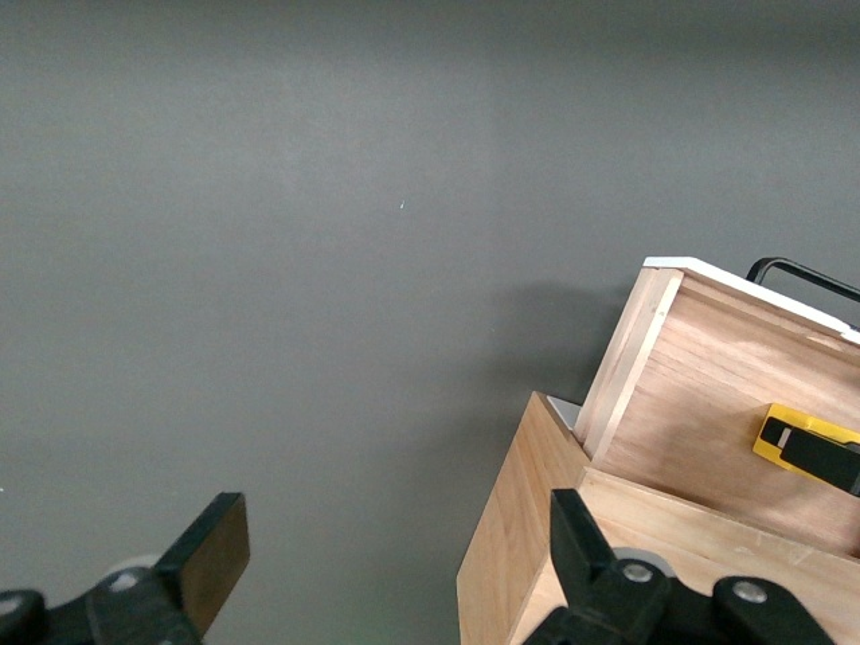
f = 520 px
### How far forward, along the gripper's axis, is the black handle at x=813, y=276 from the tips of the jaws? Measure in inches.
10.7

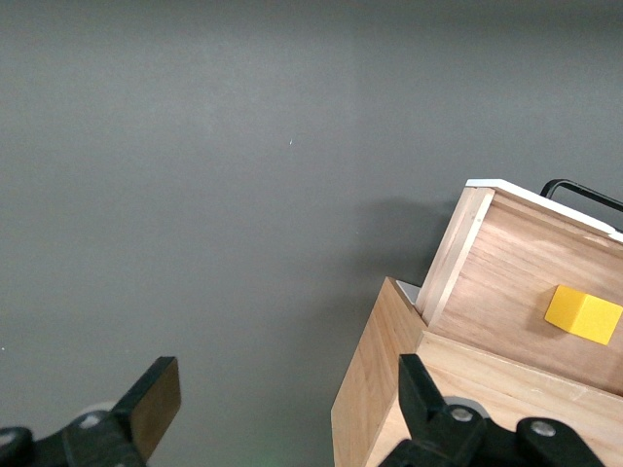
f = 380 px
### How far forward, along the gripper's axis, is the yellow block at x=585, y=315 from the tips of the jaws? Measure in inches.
10.1

